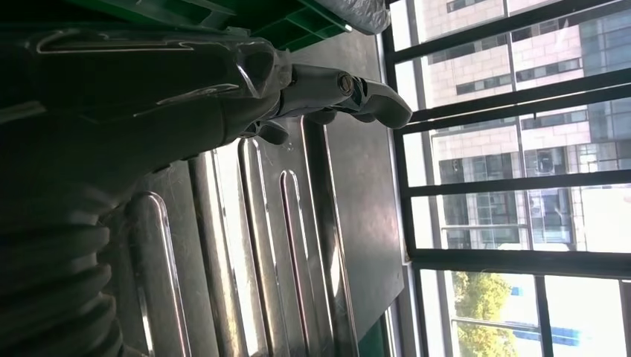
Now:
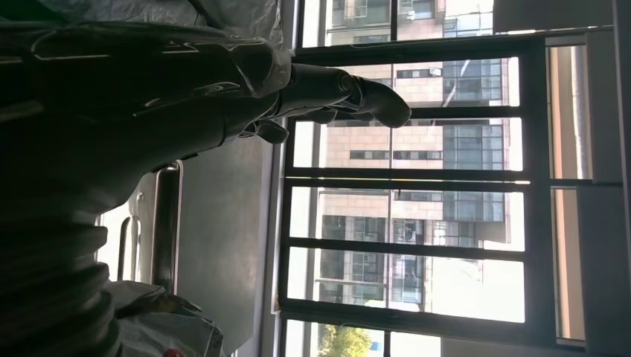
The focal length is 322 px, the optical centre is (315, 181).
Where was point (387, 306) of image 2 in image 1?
[531, 247]
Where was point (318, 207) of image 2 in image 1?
[433, 152]
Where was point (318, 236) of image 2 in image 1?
[438, 182]
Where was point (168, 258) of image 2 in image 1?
[330, 213]
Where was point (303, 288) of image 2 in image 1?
[430, 238]
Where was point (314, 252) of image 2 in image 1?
[436, 200]
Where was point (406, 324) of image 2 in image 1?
[555, 267]
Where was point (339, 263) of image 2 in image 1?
[462, 209]
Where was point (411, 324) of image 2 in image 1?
[562, 266]
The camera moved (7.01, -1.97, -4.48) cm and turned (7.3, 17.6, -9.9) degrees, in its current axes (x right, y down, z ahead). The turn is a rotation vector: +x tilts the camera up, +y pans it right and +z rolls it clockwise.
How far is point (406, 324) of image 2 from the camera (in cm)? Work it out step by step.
Match in image 1: (555, 267)
Lens distortion: small
With the camera's turn undone = (555, 267) rotated by (-7.3, -17.6, 9.9) degrees = (415, 325)
Disparity in x = 415 - 406 = 9 px, too small to triangulate
Depth ≈ 261.2 cm
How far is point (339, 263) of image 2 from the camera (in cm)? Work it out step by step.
Match in image 1: (462, 209)
Lens distortion: small
With the camera's turn undone = (462, 209) rotated by (-7.3, -17.6, 9.9) degrees = (347, 262)
Disparity in x = 347 - 339 = 8 px, too small to triangulate
Depth ≈ 292.2 cm
